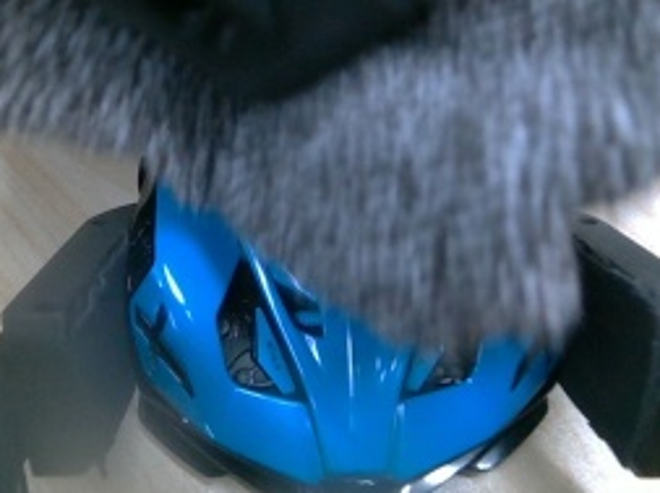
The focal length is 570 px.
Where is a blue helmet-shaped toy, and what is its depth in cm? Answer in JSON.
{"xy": [343, 416], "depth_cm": 6.8}
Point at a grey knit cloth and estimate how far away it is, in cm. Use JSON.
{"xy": [619, 24], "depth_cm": 5.5}
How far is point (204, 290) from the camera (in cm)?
7.3
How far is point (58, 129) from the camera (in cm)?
6.8
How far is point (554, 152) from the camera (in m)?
0.057
